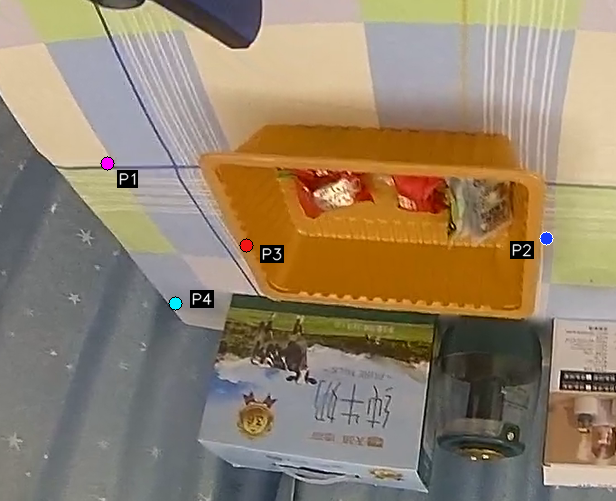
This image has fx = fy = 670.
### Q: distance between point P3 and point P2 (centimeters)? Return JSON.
{"result_cm": 29.2}

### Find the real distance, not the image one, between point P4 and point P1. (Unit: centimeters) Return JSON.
{"result_cm": 32.9}

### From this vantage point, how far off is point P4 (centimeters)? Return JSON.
{"result_cm": 98.8}

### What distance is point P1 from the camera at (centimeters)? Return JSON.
{"result_cm": 70.5}

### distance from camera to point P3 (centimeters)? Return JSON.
{"result_cm": 64.0}

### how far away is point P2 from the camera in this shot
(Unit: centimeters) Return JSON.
{"result_cm": 63.2}

